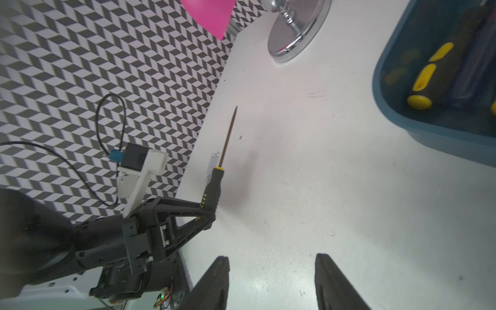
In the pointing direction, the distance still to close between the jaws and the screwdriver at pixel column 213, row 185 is 17 cm.
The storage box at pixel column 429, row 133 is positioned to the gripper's right.
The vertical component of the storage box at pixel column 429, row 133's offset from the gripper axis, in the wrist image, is 6 cm up.
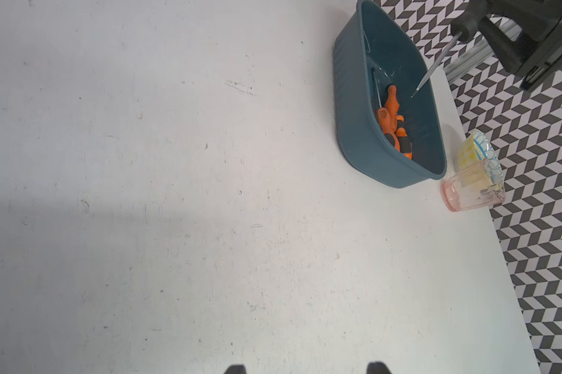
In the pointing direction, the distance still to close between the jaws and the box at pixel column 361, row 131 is 27 cm.
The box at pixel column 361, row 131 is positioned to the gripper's right.
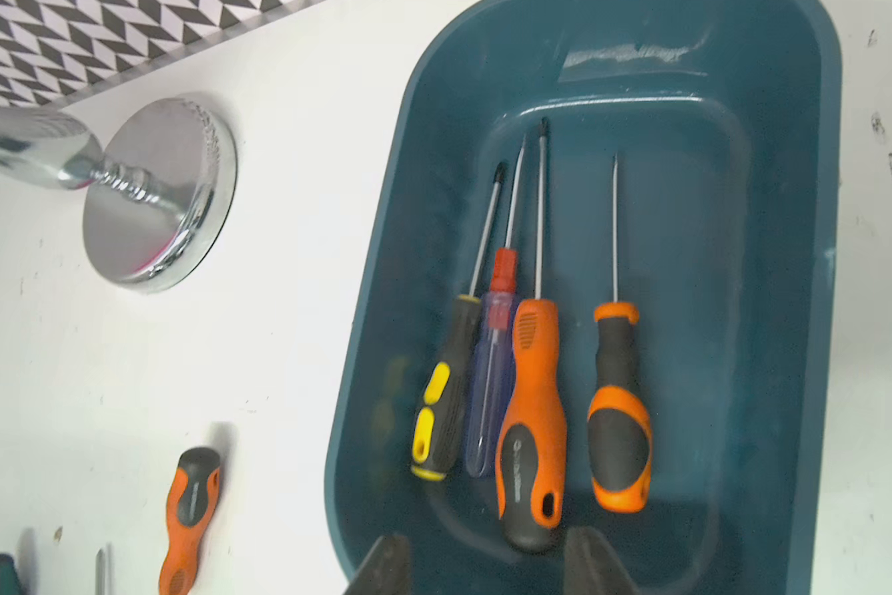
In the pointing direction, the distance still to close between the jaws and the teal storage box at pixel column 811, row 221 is 7 cm.
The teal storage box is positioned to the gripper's right.
